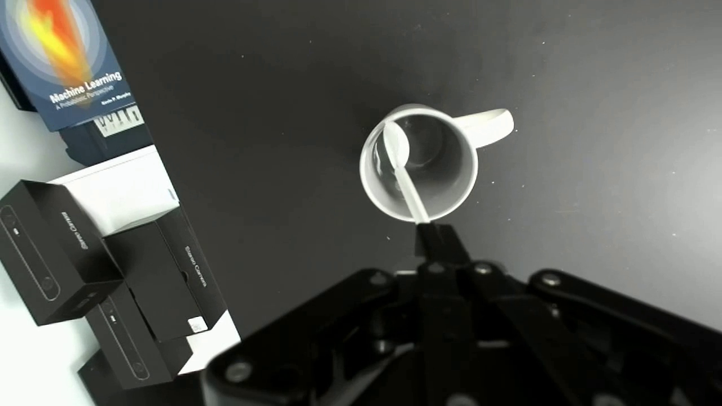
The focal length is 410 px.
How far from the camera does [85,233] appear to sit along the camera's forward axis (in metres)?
0.65

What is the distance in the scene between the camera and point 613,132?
0.40 metres

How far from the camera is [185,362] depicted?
761mm

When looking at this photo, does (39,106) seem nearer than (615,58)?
No

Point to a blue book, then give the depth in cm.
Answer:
[74, 62], 65.4 cm

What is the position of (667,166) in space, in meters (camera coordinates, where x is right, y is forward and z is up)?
(0.301, 0.409, 0.038)

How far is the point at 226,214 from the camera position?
46.6 centimetres

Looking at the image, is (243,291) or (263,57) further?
(243,291)

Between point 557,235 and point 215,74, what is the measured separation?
0.39m

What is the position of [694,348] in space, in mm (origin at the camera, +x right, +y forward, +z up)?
(74, 93, -32)

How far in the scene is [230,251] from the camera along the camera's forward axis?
18.96 inches

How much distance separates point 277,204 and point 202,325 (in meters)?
0.34

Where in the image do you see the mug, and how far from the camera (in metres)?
(443, 164), 0.391 metres

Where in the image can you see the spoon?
(411, 192)

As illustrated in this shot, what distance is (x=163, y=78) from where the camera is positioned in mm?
421

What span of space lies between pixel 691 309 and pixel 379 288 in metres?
0.50

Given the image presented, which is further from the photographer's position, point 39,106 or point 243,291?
point 39,106

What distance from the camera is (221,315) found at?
752 millimetres

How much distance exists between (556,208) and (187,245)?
1.767 feet

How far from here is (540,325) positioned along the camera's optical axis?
9.4 centimetres
